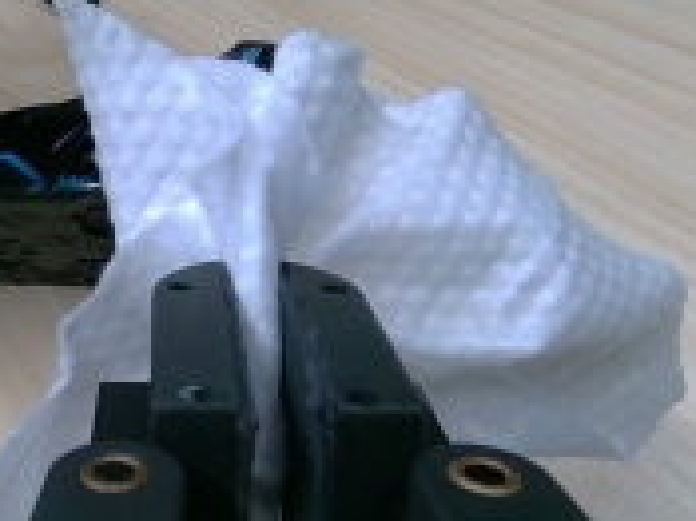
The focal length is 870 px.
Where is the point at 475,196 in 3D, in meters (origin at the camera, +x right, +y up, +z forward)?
(0.016, 0.009, 0.124)

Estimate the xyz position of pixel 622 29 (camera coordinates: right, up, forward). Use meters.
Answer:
(0.078, 0.068, 0.277)

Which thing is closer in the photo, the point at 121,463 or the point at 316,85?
the point at 121,463

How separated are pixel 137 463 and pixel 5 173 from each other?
0.143 meters

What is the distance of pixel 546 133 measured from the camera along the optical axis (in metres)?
0.250

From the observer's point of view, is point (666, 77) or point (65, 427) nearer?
point (65, 427)

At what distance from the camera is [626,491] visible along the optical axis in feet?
0.573

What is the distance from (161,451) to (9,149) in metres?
0.147

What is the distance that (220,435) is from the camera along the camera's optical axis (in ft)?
0.236

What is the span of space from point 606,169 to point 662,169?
12mm

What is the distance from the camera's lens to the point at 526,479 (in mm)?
71

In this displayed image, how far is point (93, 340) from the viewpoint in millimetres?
105

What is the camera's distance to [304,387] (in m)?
0.083

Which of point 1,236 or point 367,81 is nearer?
point 1,236

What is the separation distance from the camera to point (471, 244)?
120mm

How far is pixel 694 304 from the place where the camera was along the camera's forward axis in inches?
8.00

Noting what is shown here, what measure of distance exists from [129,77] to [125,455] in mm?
77
